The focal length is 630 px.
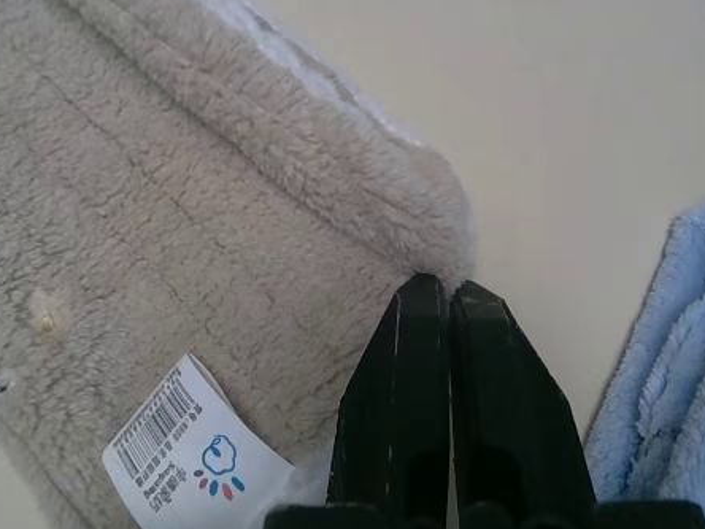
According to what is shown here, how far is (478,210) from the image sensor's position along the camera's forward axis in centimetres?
17.2

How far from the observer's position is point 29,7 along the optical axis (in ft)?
0.47

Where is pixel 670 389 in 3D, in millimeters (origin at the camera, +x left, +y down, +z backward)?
(-80, 32, -153)

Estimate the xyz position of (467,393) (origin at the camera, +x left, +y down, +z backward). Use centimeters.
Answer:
(-1.7, 1.9, -9.2)

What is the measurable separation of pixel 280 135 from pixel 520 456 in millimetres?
93

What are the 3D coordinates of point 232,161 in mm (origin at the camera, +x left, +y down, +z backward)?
(28, -24, -145)

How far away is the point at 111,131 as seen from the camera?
0.14 metres

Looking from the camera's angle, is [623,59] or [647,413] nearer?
[647,413]

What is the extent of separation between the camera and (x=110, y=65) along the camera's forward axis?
14.5 cm

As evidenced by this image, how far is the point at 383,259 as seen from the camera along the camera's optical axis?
15.0 cm

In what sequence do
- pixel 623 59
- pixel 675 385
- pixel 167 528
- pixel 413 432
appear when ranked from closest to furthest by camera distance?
1. pixel 413 432
2. pixel 167 528
3. pixel 675 385
4. pixel 623 59

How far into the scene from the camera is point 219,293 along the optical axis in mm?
137

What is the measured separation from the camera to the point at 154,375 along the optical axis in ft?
0.42

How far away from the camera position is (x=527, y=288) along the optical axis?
0.17 m

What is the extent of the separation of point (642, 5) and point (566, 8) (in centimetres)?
3.7

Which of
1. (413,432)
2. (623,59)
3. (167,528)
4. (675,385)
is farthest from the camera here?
(623,59)

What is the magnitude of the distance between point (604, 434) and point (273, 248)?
0.317 ft

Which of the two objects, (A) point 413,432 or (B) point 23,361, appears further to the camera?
(B) point 23,361

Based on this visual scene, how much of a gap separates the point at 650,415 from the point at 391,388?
0.09 metres

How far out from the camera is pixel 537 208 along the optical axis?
0.18 meters

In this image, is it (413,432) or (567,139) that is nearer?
(413,432)

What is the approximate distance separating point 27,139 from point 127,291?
4.1cm

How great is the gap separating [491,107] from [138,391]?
0.13m
